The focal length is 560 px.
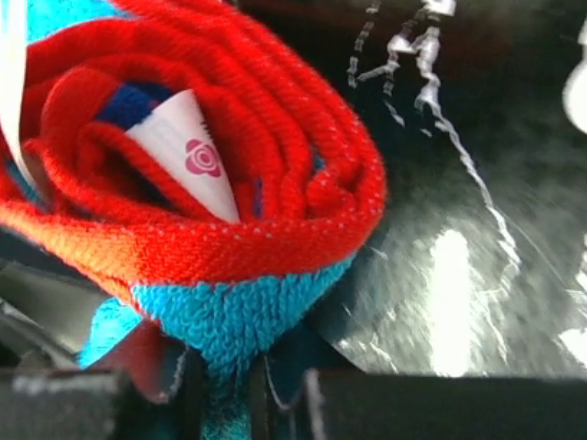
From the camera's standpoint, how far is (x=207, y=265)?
0.08 m

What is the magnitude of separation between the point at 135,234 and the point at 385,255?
0.261ft

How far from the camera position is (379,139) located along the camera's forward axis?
0.12 m

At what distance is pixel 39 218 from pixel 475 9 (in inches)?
3.17

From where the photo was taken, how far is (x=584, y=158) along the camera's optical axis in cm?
10.3

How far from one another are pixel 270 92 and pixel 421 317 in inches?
2.90

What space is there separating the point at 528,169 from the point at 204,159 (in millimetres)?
61

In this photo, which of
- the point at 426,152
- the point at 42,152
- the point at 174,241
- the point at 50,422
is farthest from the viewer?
the point at 426,152

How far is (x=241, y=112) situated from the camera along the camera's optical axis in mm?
113

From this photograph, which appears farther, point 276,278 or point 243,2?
point 243,2

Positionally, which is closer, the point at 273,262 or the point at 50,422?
the point at 50,422

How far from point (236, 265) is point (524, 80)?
6.0 cm

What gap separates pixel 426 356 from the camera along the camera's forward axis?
6.26 inches

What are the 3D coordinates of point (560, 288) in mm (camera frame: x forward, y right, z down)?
(122, 55, 14)

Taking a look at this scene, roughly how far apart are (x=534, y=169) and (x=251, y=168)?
2.09 inches

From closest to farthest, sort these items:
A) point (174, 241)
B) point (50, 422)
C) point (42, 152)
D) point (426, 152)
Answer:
point (50, 422) < point (174, 241) < point (42, 152) < point (426, 152)

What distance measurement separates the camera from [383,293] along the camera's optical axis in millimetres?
153

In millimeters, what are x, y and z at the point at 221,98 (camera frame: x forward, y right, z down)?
(115, -15, -25)

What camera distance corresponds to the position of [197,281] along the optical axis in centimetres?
8.2

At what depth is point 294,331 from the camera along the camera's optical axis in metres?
0.10

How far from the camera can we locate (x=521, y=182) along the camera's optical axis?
4.42 inches

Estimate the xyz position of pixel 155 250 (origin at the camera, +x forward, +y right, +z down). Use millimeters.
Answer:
(80, -20, 4)

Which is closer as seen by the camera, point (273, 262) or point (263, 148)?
point (273, 262)
